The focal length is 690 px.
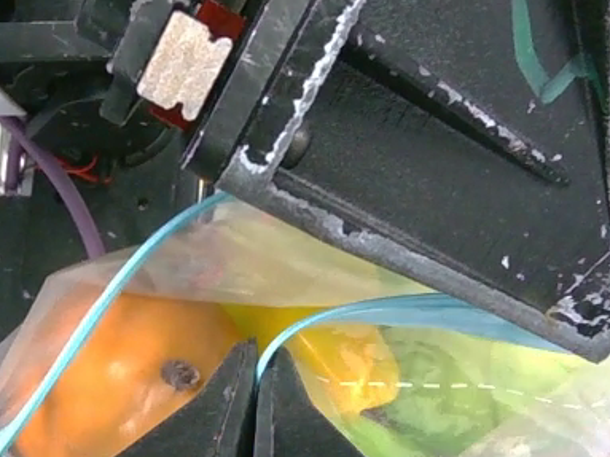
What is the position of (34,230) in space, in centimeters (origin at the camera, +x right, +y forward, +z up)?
(-13.4, 33.8, -0.1)

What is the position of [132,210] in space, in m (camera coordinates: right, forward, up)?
(-0.085, 0.340, 0.008)

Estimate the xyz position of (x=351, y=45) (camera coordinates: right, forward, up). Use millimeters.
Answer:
(6, 97, 25)

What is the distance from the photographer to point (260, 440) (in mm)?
90

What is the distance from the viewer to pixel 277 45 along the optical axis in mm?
91

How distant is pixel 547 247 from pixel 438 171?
1.00 inches

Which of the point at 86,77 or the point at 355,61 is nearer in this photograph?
the point at 355,61

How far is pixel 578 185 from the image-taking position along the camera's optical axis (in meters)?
0.117

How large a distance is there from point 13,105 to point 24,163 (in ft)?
0.345

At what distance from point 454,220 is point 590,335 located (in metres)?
0.037

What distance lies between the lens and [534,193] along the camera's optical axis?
0.379 feet

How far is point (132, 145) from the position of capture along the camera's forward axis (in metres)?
0.318

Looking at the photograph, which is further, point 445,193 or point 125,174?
point 125,174

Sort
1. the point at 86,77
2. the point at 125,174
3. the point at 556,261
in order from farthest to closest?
the point at 125,174 → the point at 86,77 → the point at 556,261

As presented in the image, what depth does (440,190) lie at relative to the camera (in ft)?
0.363

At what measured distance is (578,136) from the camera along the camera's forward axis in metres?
0.114

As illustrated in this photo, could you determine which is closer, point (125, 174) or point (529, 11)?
point (529, 11)

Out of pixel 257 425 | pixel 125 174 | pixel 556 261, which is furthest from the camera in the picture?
pixel 125 174

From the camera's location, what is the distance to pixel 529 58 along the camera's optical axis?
108mm

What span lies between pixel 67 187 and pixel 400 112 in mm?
262

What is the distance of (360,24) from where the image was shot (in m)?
0.098

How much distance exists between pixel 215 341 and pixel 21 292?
158 mm

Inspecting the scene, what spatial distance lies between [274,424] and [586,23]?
0.077 metres
